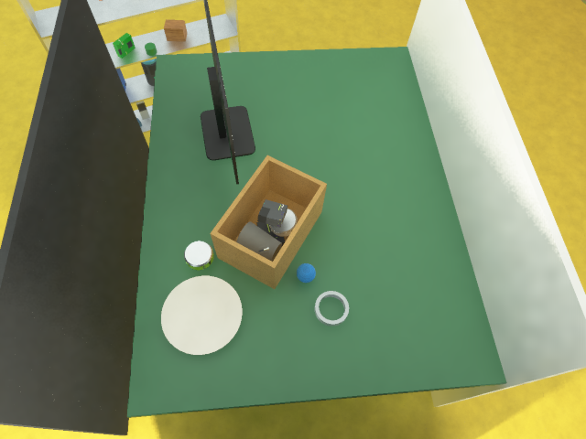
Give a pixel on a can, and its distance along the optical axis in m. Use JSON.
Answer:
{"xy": [199, 255], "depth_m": 1.291}

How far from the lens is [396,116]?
161.1cm

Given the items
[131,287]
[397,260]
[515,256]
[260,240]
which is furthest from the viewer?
[131,287]

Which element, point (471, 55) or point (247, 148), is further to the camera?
point (247, 148)

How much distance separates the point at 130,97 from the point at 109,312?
43.42 inches

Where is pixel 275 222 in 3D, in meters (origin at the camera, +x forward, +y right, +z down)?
(1.229, -0.050, 0.009)

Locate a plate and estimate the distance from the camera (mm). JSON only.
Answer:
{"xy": [201, 315], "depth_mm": 1240}

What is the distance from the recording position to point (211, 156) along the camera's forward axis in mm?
1487

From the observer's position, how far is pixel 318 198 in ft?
4.082

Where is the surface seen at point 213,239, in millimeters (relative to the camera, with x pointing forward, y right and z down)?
(1199, -217, 54)

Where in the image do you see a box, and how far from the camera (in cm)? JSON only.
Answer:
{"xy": [272, 213], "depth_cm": 123.6}

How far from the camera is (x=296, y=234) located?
1192 millimetres

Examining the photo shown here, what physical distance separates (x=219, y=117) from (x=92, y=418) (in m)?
1.020

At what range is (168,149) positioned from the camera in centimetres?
150.8

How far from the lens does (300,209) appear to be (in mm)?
1411

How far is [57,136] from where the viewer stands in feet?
4.002

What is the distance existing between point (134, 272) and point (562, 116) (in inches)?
95.15

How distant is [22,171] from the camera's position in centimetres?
105.3

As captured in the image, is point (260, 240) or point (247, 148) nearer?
point (260, 240)

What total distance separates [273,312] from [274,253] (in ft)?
0.554
